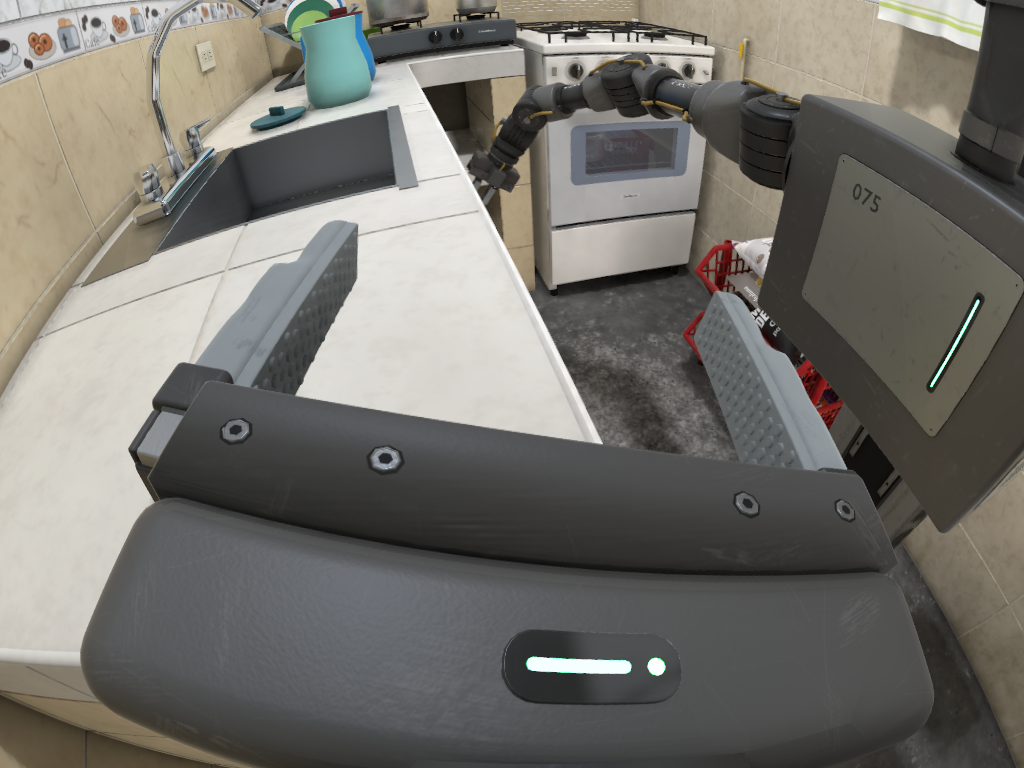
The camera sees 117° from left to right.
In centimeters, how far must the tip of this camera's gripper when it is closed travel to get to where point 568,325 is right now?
159.9

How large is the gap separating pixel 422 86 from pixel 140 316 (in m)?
1.226

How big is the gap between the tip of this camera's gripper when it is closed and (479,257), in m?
0.223

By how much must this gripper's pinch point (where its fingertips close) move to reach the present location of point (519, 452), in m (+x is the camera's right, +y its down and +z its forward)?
(-0.007, 0.041, -0.084)

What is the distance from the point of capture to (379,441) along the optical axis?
63 millimetres

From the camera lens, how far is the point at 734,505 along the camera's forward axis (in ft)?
0.213

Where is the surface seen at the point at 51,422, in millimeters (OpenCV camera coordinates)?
(-351, 29, 267)

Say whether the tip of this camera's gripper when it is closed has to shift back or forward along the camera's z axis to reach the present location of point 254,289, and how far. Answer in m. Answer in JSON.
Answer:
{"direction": "back", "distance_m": 0.045}

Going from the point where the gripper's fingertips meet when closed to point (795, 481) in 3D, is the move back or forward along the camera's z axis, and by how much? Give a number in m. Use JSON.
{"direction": "back", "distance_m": 0.079}

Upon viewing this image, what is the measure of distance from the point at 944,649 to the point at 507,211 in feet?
6.102

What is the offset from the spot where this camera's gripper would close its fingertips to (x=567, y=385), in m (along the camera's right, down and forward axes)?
(0.021, 0.032, 0.112)

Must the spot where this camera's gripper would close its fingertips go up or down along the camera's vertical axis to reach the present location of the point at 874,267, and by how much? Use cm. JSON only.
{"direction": "up", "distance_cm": 7.3}

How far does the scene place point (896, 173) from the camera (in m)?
0.304

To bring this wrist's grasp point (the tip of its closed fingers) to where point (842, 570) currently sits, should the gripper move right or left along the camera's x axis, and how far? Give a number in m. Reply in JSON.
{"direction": "right", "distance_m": 0.041}

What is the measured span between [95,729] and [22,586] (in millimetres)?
243

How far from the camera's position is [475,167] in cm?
102.3

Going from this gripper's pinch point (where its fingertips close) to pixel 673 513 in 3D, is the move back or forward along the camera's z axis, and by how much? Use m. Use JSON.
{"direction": "back", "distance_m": 0.087}

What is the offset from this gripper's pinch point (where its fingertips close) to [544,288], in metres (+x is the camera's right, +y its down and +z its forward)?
(0.117, -0.335, 1.748)

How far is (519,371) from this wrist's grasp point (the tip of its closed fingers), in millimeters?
126

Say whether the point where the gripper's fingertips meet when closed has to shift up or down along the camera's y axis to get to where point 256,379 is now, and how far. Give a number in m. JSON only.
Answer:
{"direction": "down", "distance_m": 0.031}
